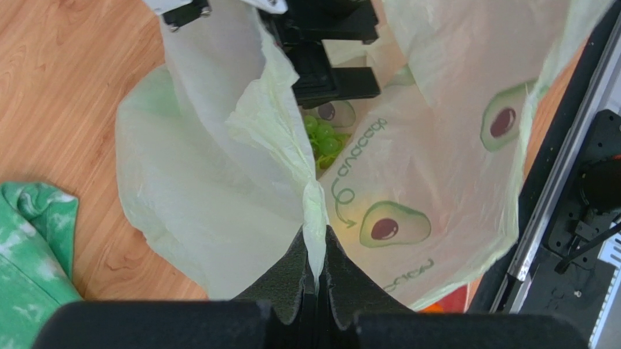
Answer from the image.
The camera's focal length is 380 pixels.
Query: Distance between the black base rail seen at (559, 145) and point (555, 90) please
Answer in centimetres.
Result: I'd say 7.1 cm.
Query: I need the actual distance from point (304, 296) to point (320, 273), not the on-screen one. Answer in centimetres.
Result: 1.7 cm
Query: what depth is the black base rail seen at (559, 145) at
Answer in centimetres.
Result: Somewhere near 47.7 cm.
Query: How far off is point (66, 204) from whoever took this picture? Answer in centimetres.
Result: About 37.6 cm.
